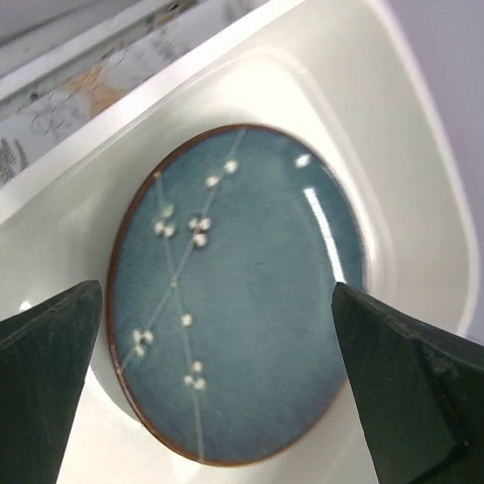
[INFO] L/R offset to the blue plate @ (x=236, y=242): right 11 mm
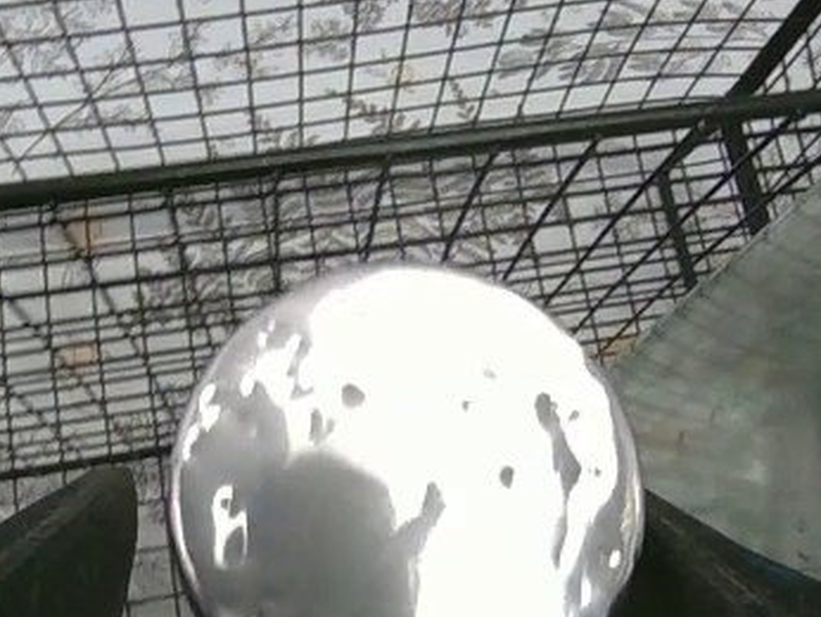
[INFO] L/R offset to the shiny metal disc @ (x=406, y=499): right 6 mm
